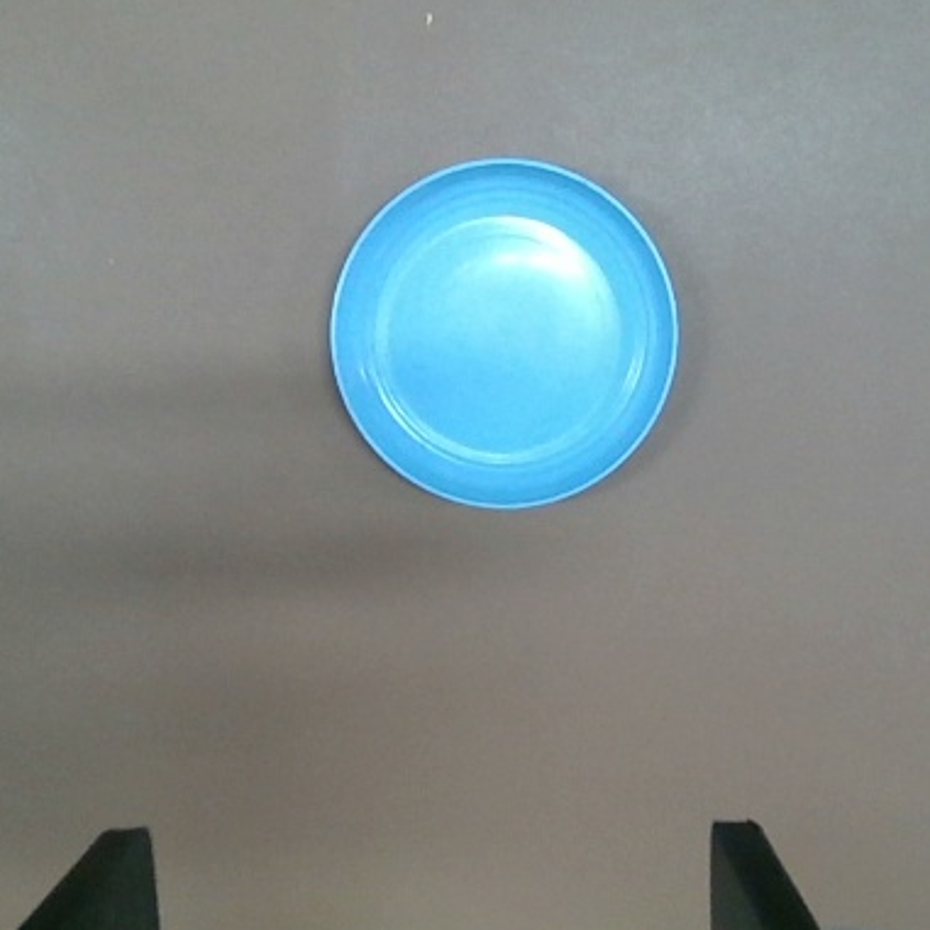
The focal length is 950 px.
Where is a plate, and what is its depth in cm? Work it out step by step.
Location: (504, 303)
Opposite edges: (505, 159), (505, 508)
Size in the image = 508 - 159 = 349 px
Actual size ≈ 19.7 cm
Distance = focal length * actual size / size in the image = 950 * 19.7 / 349 = 53.6 cm
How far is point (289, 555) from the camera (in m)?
0.593
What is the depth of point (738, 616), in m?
0.590
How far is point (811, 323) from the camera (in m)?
0.541
